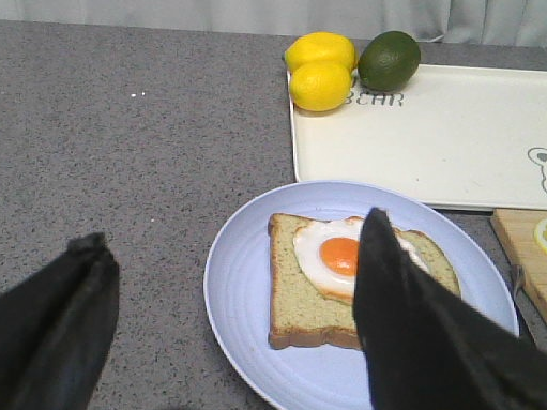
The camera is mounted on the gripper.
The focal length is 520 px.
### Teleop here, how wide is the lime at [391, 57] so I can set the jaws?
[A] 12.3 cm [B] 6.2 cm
[B] 6.2 cm

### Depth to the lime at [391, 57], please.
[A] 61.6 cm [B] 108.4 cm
[A] 61.6 cm

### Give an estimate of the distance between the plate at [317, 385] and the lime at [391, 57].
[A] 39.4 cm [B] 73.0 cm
[A] 39.4 cm

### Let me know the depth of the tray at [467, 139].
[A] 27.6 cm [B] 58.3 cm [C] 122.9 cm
[B] 58.3 cm

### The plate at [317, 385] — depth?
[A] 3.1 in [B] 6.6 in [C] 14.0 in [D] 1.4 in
[C] 14.0 in

